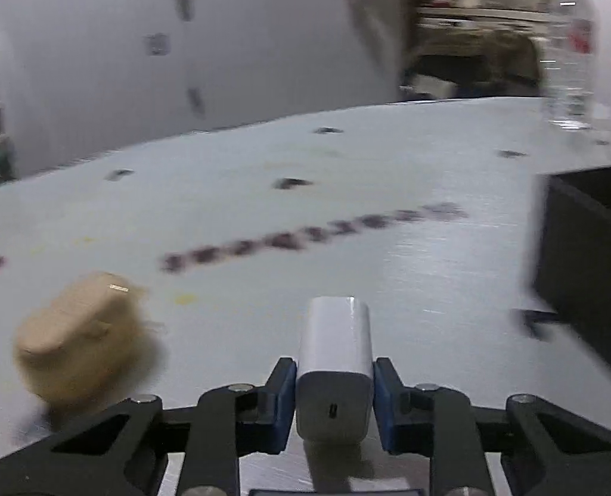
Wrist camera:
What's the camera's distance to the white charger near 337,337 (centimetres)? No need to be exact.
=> 14
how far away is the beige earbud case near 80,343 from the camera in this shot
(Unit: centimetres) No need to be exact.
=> 18
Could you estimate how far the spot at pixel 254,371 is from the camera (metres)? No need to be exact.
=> 0.20
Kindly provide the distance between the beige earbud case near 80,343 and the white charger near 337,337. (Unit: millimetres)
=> 121
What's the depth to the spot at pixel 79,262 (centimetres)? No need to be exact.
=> 31
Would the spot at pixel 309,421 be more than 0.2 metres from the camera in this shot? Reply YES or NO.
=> NO
